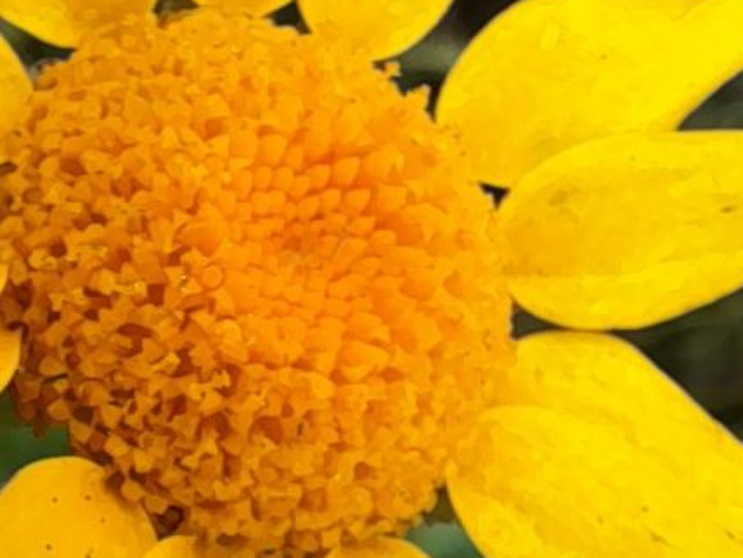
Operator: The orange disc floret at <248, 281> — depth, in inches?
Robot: It's about 3.6 in away.
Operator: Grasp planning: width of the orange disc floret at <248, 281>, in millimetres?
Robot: Somewhere near 16 mm.
